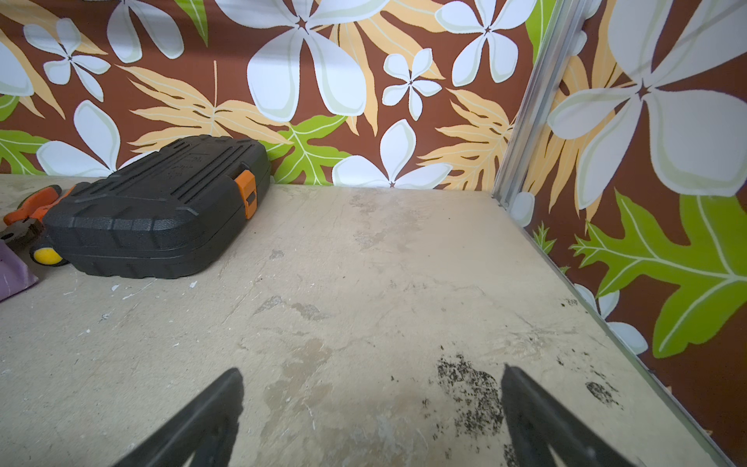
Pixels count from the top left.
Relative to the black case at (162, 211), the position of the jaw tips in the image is lower.
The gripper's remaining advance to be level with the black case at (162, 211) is 165 mm.
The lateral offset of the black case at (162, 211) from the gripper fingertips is 200 mm left.
